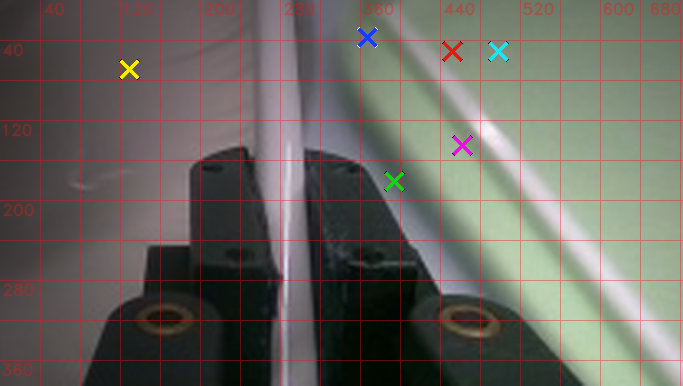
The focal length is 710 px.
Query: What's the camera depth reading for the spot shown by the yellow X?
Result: 0.160 meters
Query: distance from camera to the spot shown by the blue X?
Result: 0.183 meters
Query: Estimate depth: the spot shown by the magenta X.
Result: 0.177 meters
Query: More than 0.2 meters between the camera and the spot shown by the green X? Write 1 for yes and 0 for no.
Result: 0
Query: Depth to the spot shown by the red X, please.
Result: 0.186 meters
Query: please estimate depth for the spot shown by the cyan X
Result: 0.190 meters
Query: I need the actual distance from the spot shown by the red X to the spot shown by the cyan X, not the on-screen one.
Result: 0.012 meters
